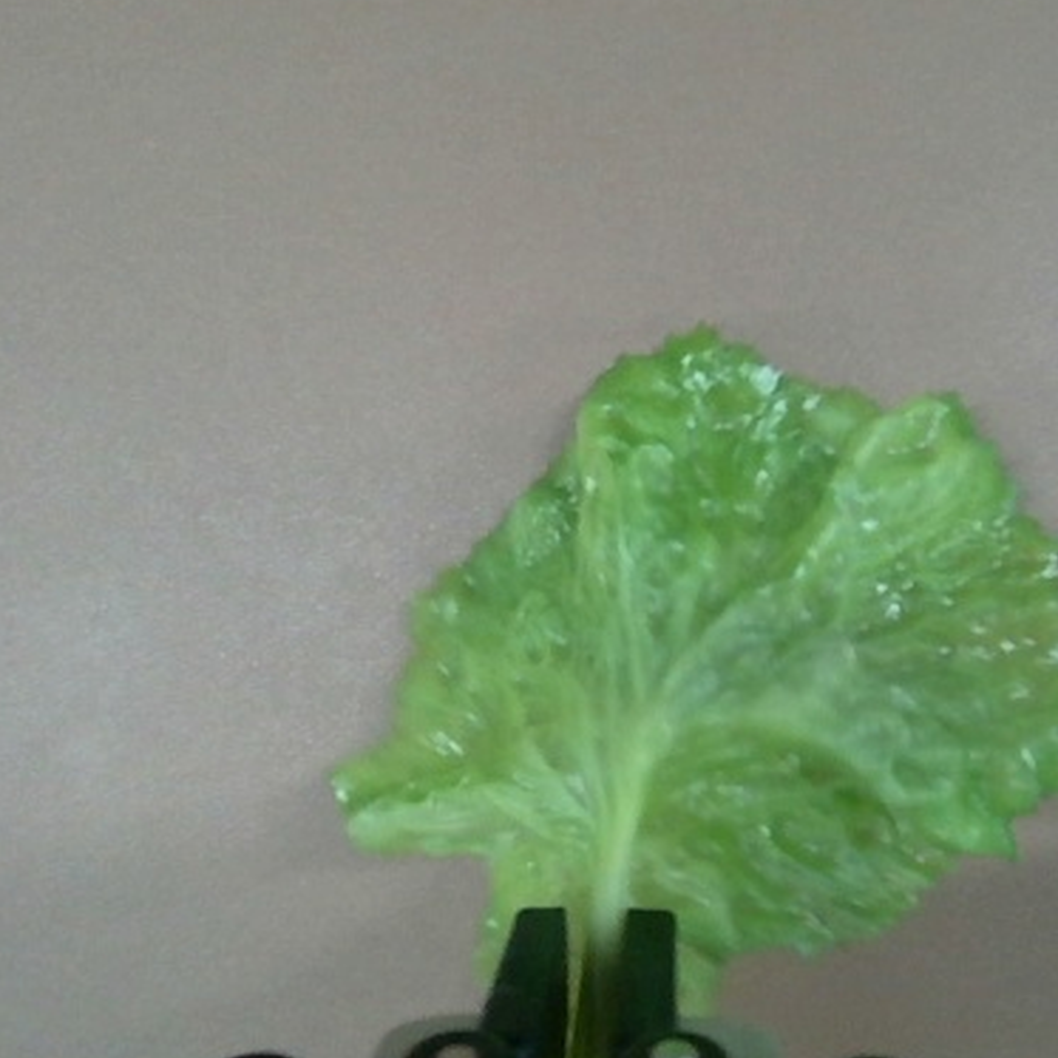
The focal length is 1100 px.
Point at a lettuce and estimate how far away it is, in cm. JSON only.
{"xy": [755, 673], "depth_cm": 17.4}
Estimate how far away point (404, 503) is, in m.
0.213
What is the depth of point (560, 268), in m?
0.213
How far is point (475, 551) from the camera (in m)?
0.196
